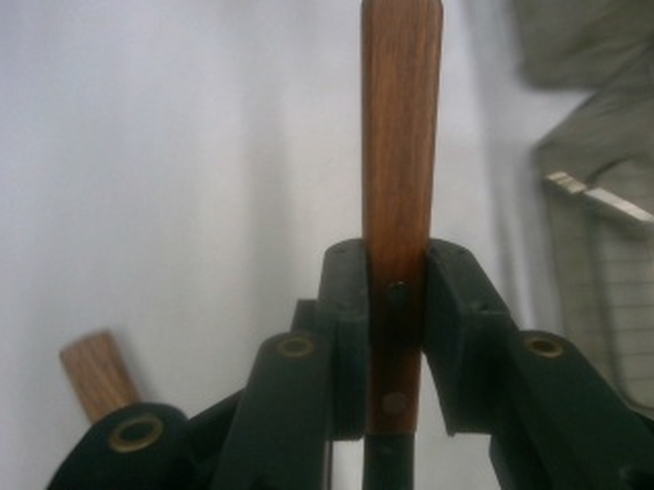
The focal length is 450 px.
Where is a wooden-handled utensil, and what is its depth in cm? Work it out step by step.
Position in the image: (399, 154)
Edges: (364, 244), (428, 244)
Apparent span = 428 - 364 = 64 px
Real span: about 1.2 cm
Distance = focal length * real span / apparent span = 450 * 1.2 / 64 = 8.4 cm
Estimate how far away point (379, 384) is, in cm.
9.2
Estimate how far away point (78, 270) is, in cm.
16.5
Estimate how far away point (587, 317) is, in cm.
17.0
